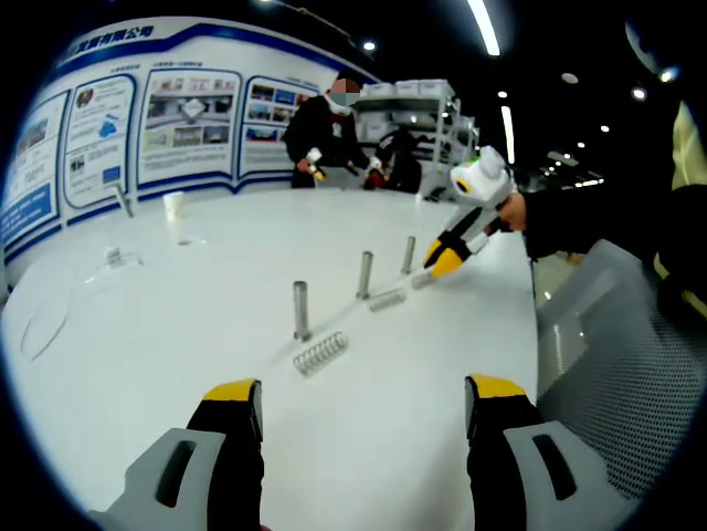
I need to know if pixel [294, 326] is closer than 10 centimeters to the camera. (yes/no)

no

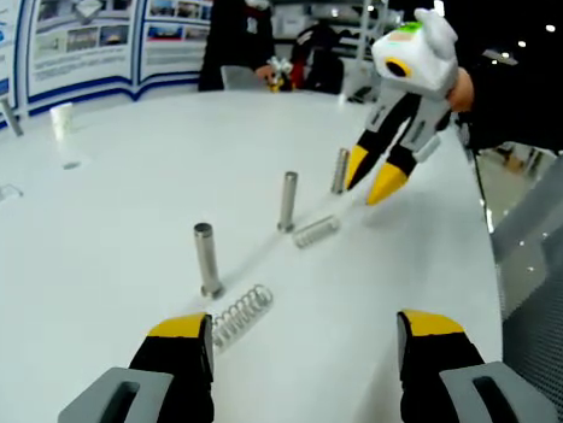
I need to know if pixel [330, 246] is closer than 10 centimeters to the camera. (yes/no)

no

